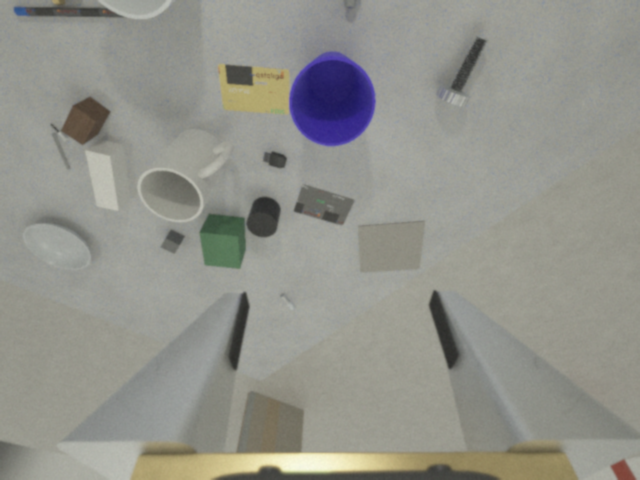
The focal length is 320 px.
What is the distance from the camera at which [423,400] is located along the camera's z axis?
2.392 metres

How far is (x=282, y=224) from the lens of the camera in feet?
1.771

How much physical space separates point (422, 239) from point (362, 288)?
0.158m

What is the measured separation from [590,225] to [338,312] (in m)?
1.285

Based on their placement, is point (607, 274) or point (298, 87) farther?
point (607, 274)

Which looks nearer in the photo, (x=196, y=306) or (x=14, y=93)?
(x=14, y=93)

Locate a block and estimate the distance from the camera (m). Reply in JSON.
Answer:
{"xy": [223, 241], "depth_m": 0.500}

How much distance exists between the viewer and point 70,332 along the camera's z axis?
194.0 cm

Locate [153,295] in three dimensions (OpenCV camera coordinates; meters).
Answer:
(-0.344, 0.115, 0.666)

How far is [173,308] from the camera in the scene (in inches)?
27.23

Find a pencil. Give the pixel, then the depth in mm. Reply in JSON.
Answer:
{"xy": [65, 12], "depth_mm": 352}

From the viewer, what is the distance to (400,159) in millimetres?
460

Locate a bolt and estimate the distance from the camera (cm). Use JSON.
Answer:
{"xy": [462, 76], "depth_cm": 36.6}

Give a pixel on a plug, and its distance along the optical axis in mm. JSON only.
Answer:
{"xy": [275, 159], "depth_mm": 454}

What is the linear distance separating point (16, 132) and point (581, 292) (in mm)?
2111

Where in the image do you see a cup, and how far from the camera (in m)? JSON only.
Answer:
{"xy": [332, 100], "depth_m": 0.407}

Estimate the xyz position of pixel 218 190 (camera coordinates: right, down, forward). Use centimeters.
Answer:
(-15.7, -7.7, 50.1)

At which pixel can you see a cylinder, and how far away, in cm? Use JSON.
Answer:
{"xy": [263, 217], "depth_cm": 47.7}

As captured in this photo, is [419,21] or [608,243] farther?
[608,243]

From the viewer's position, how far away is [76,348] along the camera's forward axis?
2.054 metres

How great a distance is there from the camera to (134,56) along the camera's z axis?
1.262ft

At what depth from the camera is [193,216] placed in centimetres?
39.3

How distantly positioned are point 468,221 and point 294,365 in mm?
1854
